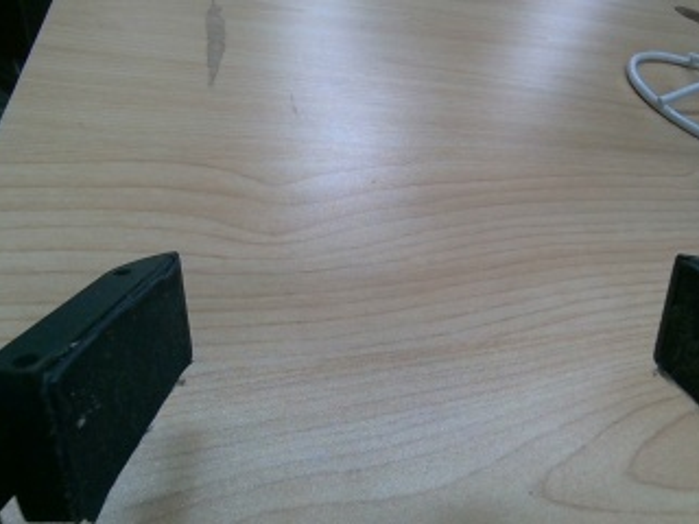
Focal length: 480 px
The depth gap between the spot at pixel [608, 304] and the farther spot at pixel [55, 64] is 1.4 inches.
The depth gap between the spot at pixel [352, 385] and the farther spot at pixel [545, 319] is 1.1 inches.
The depth gap between the spot at pixel [298, 169] and the farther spot at pixel [564, 22] is 7.0 inches.
